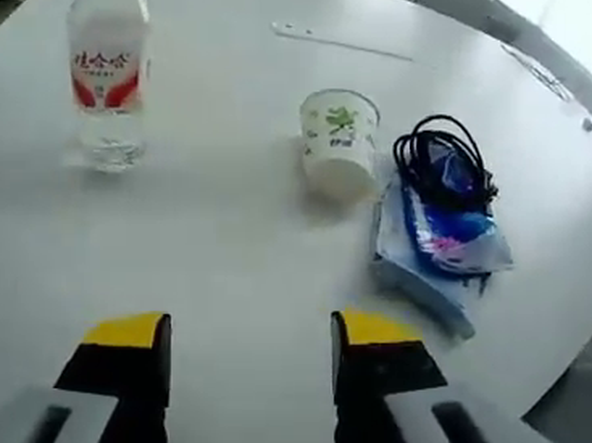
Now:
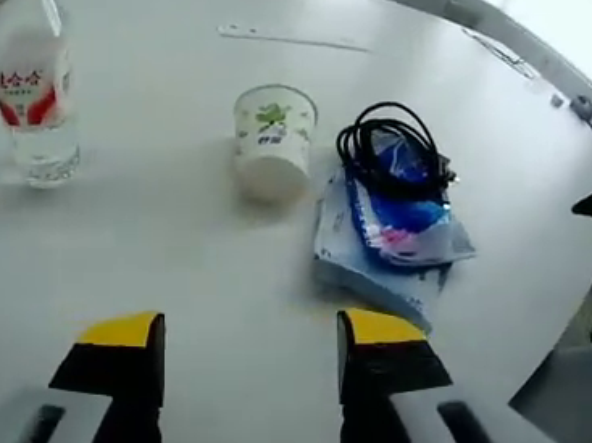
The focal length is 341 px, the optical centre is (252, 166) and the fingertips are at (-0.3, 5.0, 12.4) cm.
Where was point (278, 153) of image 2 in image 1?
[348, 156]
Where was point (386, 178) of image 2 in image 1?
[437, 187]
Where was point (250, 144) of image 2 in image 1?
[321, 145]
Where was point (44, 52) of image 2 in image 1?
[128, 36]
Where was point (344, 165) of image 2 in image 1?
[399, 171]
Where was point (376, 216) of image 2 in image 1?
[427, 223]
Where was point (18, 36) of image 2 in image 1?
[98, 18]
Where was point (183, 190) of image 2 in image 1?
[250, 185]
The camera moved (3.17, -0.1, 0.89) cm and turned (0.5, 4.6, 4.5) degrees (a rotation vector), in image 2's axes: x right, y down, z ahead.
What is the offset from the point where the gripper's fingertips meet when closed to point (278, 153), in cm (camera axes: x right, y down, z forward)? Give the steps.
In image 1: (348, 156)
Lens distortion: too large to triangulate
Depth by eye ≈ 23.5 cm
Right of the camera = (x - centre x) × depth / focal length = (278 - 252) × 23.5 / 341 = 1.8 cm
Down from the camera = (y - centre y) × depth / focal length = (153 - 166) × 23.5 / 341 = -0.9 cm
From the fingertips = (right, down, depth) - fingertips = (1.8, -0.9, 23.5) - (-0.3, 5.0, 12.4) = (2.1, -5.9, 11.1) cm
Between the fingers? no
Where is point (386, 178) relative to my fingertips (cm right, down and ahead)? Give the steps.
In image 1: (437, 187)
Lens distortion: too large to triangulate
Depth by eye ≈ 27.4 cm
Right of the camera ≈ 11.4 cm
Down from the camera ≈ 1.0 cm
From the fingertips = (right, down, depth) - fingertips = (11.4, 1.0, 27.4) - (-0.3, 5.0, 12.4) = (11.7, -4.0, 15.0) cm
Between the fingers? no
